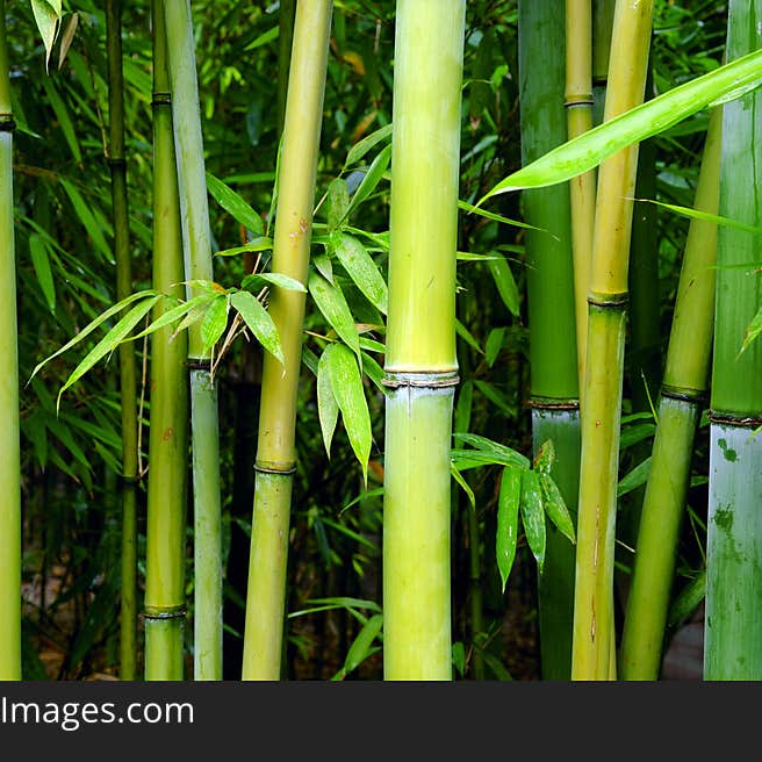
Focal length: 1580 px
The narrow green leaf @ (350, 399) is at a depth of 1.2 m.
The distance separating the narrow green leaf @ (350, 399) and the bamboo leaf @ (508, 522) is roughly 0.2 m.
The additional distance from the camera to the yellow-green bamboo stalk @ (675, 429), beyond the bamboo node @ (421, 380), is 0.2 m.
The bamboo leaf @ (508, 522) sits 1.3 m from the camera.
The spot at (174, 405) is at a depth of 1.4 m.
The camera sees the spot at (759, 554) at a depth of 1.3 m.
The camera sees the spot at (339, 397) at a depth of 1.2 m.
